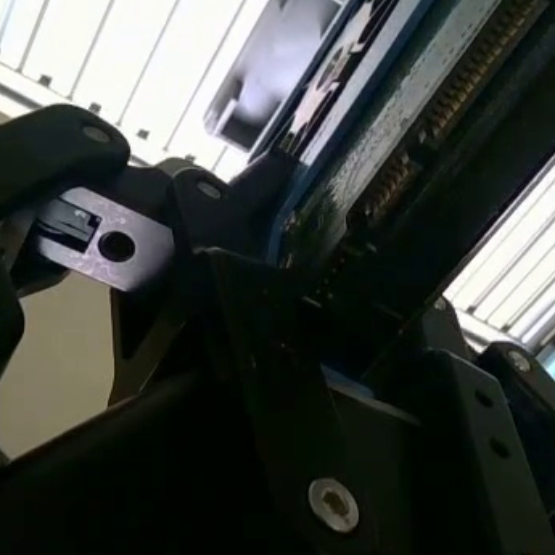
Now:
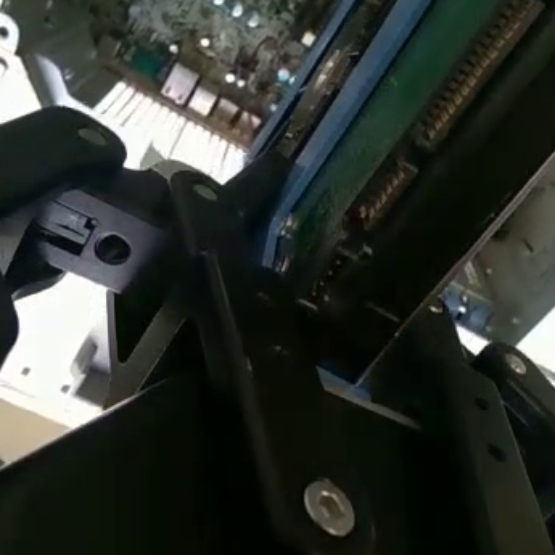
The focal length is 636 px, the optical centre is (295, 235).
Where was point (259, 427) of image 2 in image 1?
on the gripper
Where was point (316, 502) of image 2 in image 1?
on the gripper
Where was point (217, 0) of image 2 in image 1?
out of view
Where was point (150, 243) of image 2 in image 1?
moved
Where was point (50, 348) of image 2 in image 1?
[179, 93]
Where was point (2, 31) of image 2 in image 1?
out of view
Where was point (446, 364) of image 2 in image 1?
on the gripper
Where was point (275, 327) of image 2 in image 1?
on the gripper
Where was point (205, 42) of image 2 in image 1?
out of view
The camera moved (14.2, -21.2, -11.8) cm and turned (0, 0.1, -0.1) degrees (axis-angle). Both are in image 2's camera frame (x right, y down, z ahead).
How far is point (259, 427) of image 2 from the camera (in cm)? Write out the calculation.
Match in image 1: it moves with the camera, so can't triangulate
Depth ≈ 6.8 cm
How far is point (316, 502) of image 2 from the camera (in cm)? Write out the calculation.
Match in image 1: it moves with the camera, so can't triangulate
Depth ≈ 6.3 cm
